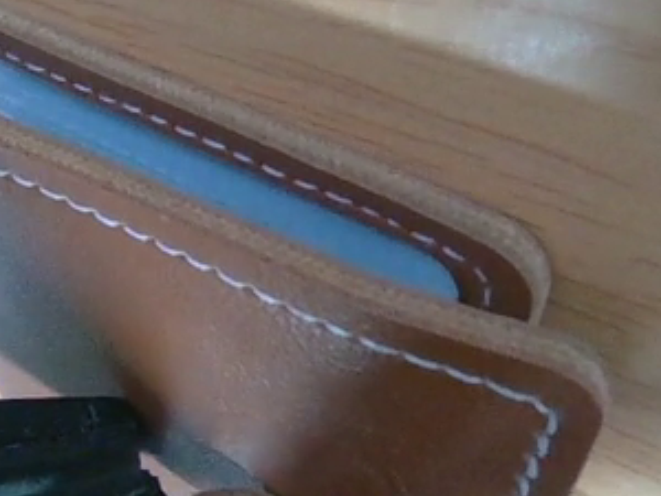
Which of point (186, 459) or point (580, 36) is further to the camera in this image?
point (186, 459)

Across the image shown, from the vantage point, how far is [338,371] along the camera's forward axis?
6.7 cm

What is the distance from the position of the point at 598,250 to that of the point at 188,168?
34 millimetres

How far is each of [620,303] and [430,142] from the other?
1.8cm

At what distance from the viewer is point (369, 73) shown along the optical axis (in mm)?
64

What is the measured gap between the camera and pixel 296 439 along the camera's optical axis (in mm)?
77

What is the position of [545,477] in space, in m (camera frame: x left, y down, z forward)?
(-0.015, 0.016, 0.062)

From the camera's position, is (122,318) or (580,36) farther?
(122,318)

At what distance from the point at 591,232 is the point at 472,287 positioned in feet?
0.033

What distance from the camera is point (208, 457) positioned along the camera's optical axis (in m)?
0.090

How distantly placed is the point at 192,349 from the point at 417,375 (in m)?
0.024

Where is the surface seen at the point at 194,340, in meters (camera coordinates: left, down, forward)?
(0.012, 0.008, 0.076)

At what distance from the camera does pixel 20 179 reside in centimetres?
7.5

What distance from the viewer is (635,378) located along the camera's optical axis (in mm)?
70

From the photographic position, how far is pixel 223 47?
7.0 cm

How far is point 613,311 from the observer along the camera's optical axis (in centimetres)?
6.6

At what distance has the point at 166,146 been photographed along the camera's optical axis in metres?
0.077

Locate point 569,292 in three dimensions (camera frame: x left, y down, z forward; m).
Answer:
(-0.018, 0.003, 0.068)

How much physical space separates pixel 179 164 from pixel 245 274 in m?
0.016

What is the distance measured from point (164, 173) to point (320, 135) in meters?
0.016
